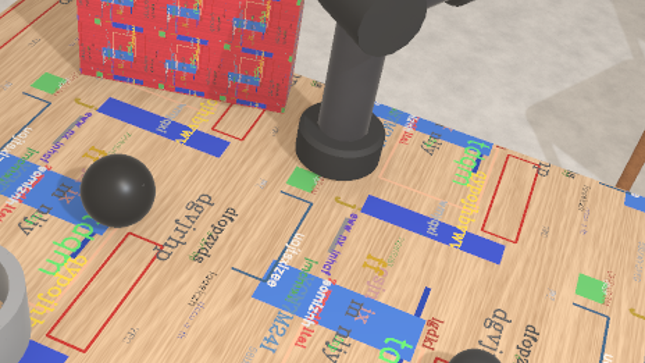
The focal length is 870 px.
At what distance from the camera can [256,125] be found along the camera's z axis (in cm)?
79.0

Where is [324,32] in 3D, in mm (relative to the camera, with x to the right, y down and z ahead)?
(5, -395, 2308)

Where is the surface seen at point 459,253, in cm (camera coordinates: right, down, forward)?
(11.2, 5.9, 71.2)

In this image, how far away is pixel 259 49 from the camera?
0.762 m

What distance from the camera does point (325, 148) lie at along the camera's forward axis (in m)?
0.731

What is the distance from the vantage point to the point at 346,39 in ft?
2.208

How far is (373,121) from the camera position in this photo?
763 mm

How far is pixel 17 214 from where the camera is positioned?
673 mm

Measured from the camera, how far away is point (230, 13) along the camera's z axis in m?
0.741

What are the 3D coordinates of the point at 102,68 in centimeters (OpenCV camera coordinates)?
(-20.3, -10.4, 79.9)

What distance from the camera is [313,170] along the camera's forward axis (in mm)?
749

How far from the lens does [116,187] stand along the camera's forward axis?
0.640 meters
